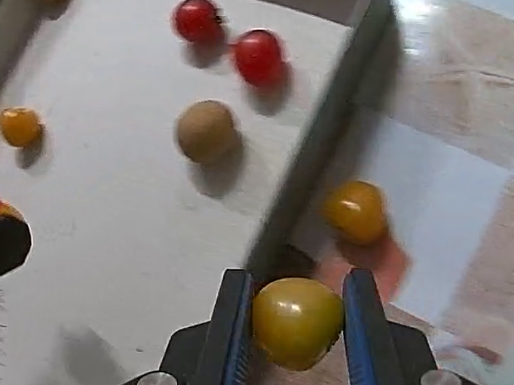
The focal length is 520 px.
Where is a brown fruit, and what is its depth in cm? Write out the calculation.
Pixel: (206, 129)
Edge pixels: (179, 147), (232, 117)
Apparent size = √((232 - 179)² + (147 - 117)²) = 61 px
Actual size ≈ 2.4 cm
Distance = focal length × actual size / apparent size = 520 × 2.4 / 61 = 20.5 cm
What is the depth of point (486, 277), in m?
0.176
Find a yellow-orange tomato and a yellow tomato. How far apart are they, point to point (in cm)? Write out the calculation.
Yellow-orange tomato: at (356, 213), depth ≈ 18.1 cm
Yellow tomato: at (295, 312), depth ≈ 10.8 cm
Offset in the image plane ≈ 2.5 cm
Depth offset = 18.1 - 10.8 = 7.3 cm
Total distance = √(offset in the image plane² + depth offset²) = √(2.5² + 7.3²) = 7.7 cm
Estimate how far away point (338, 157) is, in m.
0.206
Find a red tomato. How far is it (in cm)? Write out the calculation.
Pixel: (257, 52)
Edge pixels: (259, 29), (259, 86)
Apparent size = 86 - 29 = 57 px
Actual size ≈ 2.4 cm
Distance = focal length × actual size / apparent size = 520 × 2.4 / 57 = 21.9 cm
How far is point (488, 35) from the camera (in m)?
0.204
